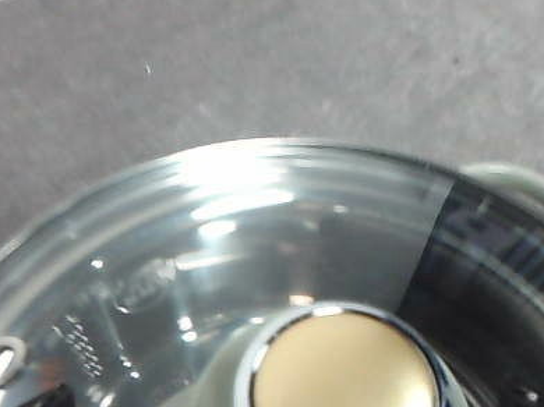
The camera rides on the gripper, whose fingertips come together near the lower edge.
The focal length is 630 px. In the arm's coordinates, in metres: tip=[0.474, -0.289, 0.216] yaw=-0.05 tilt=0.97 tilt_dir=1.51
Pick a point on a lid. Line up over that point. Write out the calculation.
Lid: pixel (115, 300)
Going straight down, the gripper lands at: (287, 405)
Error right in the image ≈ -0.061 m
Error up in the image ≈ 0.069 m
Image right, in the arm's axes = (cos(yaw), sin(yaw)) = (cos(-0.05), sin(-0.05)) = (0.999, -0.050)
Image up, in the arm's axes = (-sin(yaw), cos(yaw)) = (0.050, 0.999)
Move = error right * image right + error up * image up = -0.061 * (0.999, -0.050) + 0.069 * (0.050, 0.999) = (-0.057, 0.072) m
Target = tip + move = (0.474, -0.289) + (-0.057, 0.072) = (0.417, -0.217) m
Distance to move = sqrt((-0.057)^2 + 0.072^2) = 0.092 m
Lined up before the move (within 0.02 m)? 0.092 >= 0.02, so no
